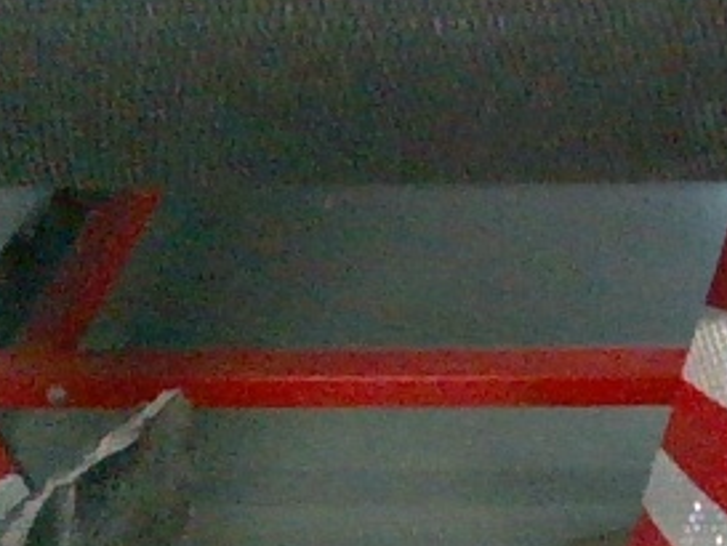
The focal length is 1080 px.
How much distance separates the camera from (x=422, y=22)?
4.91 inches

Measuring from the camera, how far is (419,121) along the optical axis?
0.446 feet

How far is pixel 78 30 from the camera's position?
0.433 ft

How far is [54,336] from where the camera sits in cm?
121.0

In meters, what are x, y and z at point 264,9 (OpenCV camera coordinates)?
(-0.011, -0.031, 0.126)

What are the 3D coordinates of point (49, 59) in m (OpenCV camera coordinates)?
(-0.037, -0.026, 0.135)

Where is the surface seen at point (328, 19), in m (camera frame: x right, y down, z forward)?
(-0.004, -0.030, 0.126)

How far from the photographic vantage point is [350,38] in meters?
0.128

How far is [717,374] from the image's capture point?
60.5cm

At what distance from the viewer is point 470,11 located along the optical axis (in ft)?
0.403

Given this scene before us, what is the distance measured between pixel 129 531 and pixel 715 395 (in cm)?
55.6

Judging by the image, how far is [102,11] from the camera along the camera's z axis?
0.426ft

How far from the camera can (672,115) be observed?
0.424 feet
